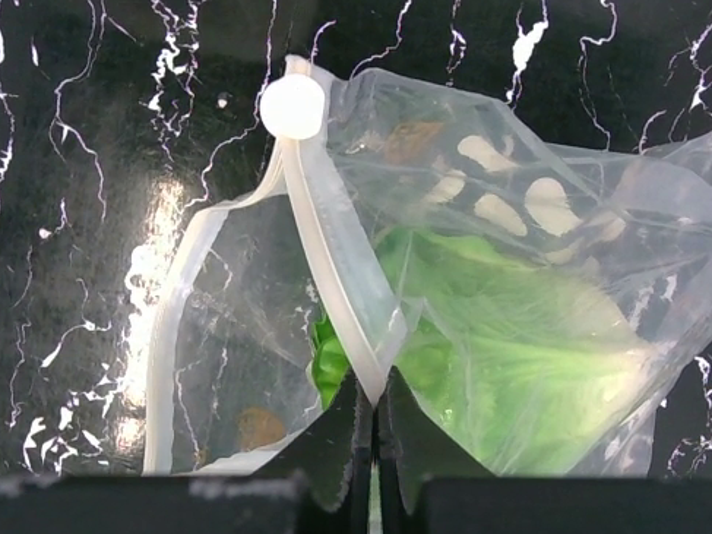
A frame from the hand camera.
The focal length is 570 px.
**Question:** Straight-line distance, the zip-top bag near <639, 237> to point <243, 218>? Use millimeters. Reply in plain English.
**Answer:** The segment joining the zip-top bag near <639, 237> and point <243, 218> has a length of 227 millimetres.

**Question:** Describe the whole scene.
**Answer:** A clear plastic bag lies open on a glossy black surface with white marble-like veins. Green leafy produce is inside it, and a round white piece sits on the bag's pale rim. Dark gripper jaws reach in from the bottom of the view.

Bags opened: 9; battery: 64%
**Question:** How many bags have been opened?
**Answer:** 9 bags

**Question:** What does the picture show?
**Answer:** A gripper is at the edge of a clear zip-top bag with leafy greens inside, on a black surface with white veins.

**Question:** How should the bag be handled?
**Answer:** Grip it gently by its rim so the thin plastic doesn't tear and the greens inside aren't crushed.

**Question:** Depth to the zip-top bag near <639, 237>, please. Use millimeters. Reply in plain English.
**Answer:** Looking through the camera, the zip-top bag near <639, 237> is about 325 millimetres away.

